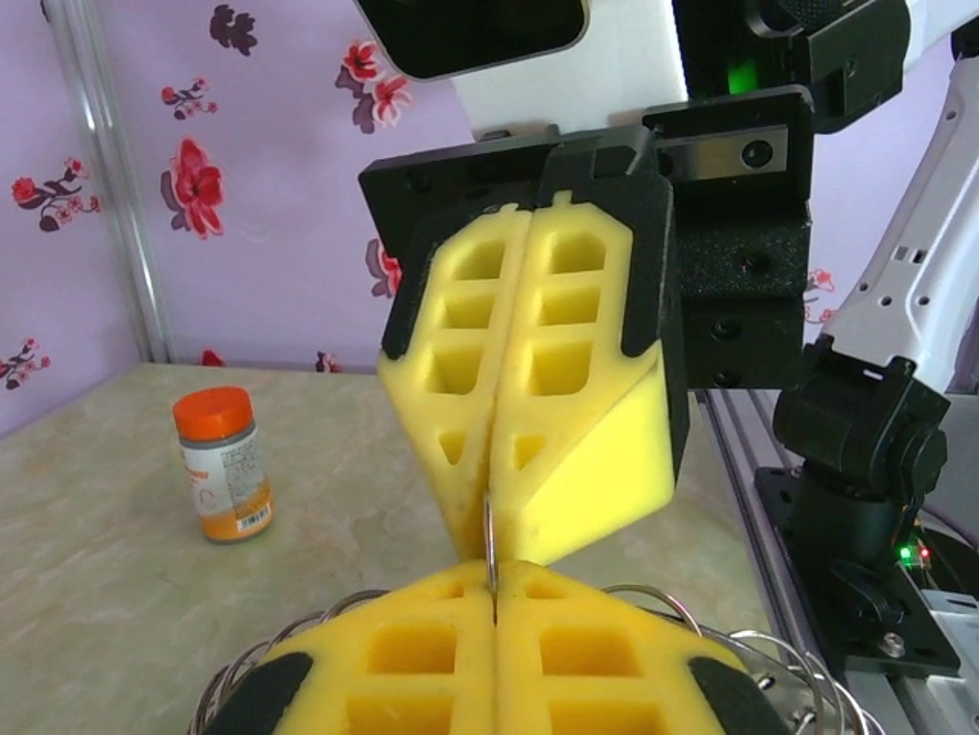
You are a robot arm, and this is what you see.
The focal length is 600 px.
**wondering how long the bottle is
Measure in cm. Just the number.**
11.4

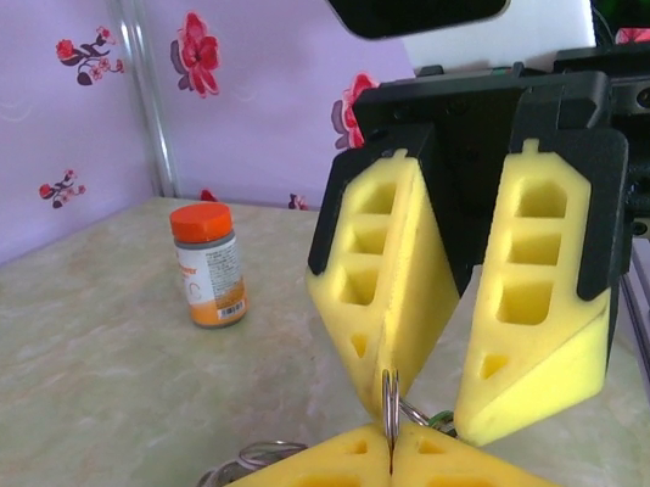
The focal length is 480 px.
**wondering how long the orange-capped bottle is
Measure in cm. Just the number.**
11.6

